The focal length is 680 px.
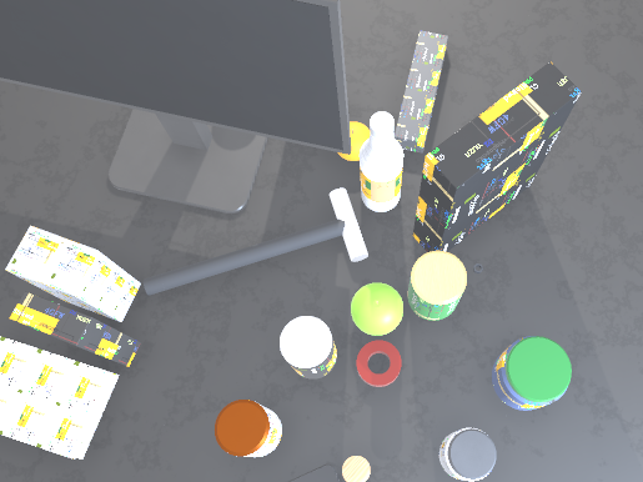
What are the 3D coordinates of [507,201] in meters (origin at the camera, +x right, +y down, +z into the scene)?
(0.281, -0.059, 1.002)

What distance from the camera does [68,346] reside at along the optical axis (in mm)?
1003

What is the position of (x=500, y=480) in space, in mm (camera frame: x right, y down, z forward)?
(240, 322, 898)

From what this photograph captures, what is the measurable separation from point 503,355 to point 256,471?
366mm

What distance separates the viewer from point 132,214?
1.060 meters

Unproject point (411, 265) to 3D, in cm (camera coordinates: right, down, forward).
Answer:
(13.4, 3.6, 100.0)

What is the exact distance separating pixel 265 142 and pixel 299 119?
21.6 centimetres

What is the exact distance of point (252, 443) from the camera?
0.822 metres

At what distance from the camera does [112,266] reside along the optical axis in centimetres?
92.2

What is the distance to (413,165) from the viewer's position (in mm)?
1050

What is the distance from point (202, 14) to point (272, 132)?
9.68 inches

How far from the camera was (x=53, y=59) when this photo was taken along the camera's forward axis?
890 millimetres

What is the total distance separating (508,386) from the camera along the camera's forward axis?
2.790 feet

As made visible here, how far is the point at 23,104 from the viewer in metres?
1.134

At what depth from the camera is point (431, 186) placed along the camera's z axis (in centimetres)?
79.8
